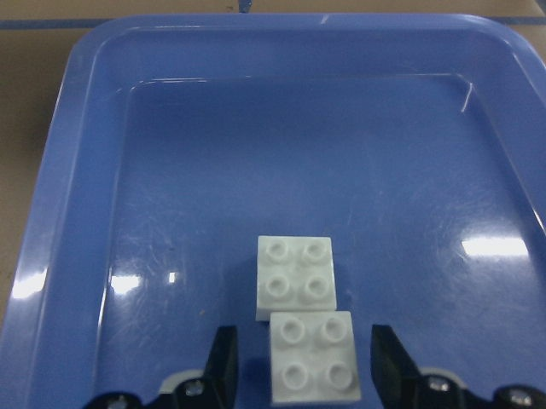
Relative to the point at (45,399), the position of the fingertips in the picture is higher.
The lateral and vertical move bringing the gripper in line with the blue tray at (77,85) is 112 mm left and 115 mm up.
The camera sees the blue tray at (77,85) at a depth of 200 mm.
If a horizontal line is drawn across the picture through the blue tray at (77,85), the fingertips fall below it.
